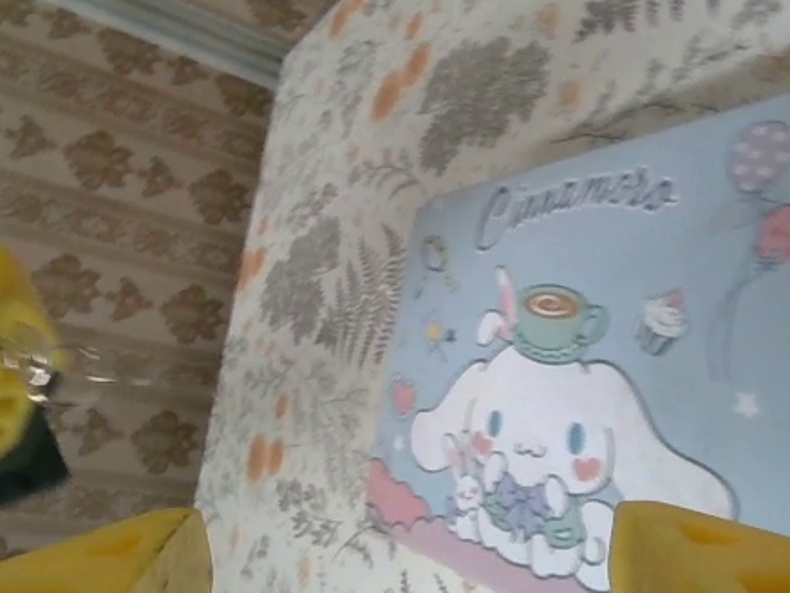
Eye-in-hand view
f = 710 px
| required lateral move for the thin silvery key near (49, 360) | Left. |
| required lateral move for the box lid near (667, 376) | Right. |
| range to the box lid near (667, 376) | 16.5 cm. |
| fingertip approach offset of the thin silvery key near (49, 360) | 8.2 cm. |
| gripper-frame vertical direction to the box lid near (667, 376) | Down. |
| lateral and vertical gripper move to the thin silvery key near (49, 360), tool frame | 8.9 cm to the left, 2.4 cm down. |
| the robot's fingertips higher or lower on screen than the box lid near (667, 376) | Lower. |
